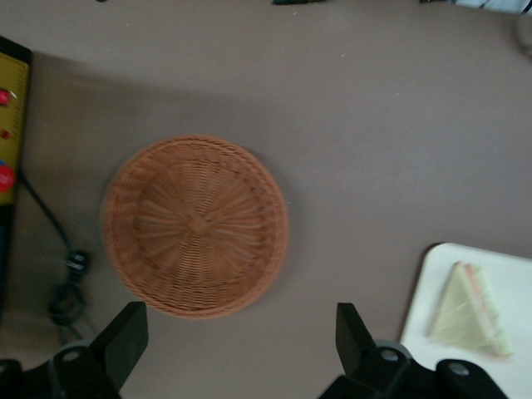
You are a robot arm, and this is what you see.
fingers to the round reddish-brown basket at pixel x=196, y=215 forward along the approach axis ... 0.380 m
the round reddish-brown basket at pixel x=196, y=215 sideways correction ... Left: 0.106 m
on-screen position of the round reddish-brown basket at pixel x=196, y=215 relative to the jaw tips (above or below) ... Above
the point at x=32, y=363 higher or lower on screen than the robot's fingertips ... Lower
